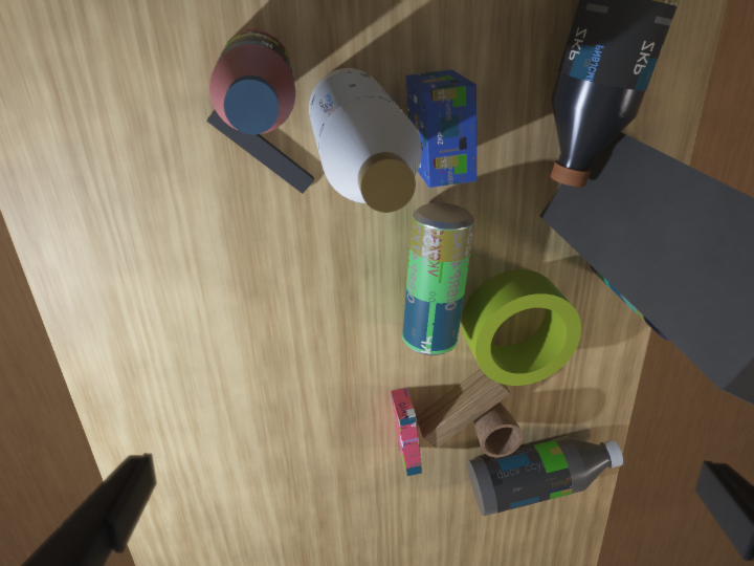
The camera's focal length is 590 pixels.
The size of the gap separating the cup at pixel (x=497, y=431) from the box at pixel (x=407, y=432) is 6.4 cm.
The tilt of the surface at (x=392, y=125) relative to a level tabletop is 63 deg.
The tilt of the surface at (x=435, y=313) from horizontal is 12 deg.
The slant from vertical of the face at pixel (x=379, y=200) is 90 deg.
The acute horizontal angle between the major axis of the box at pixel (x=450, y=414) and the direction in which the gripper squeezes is 42 deg.
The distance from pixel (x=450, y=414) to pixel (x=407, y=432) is 5.1 cm.
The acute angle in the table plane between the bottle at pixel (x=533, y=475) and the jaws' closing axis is 11 deg.
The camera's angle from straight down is 30 deg.
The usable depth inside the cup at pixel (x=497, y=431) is 4.8 cm.
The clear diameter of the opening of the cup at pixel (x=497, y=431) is 3.8 cm.
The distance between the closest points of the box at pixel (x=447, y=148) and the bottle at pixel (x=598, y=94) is 7.3 cm.
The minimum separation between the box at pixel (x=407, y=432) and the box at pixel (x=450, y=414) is 0.6 cm.
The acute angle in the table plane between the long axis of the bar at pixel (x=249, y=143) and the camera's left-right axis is 42 deg.
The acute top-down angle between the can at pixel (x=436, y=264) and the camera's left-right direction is 87 deg.
